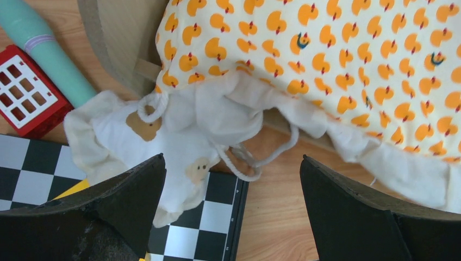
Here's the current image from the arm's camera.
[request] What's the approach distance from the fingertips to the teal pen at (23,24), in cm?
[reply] I'd say 19.2 cm.
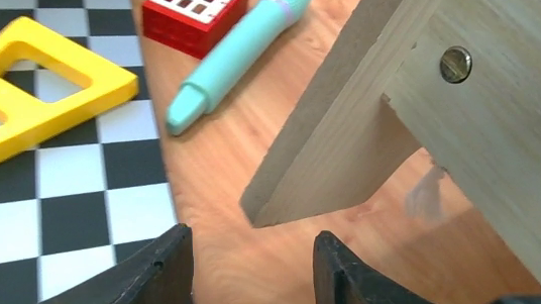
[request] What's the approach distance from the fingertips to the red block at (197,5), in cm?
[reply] I'd say 28.3 cm.
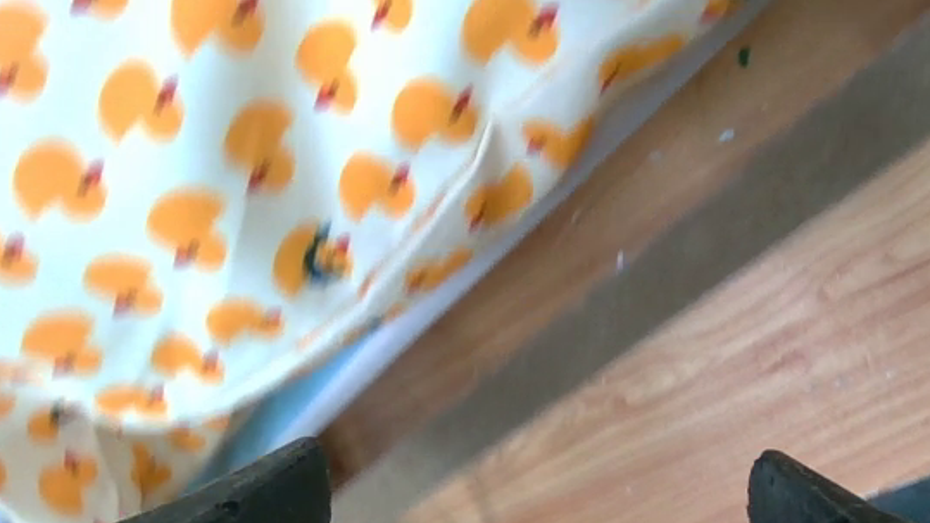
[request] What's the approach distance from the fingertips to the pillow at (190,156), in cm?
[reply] I'd say 4.3 cm.
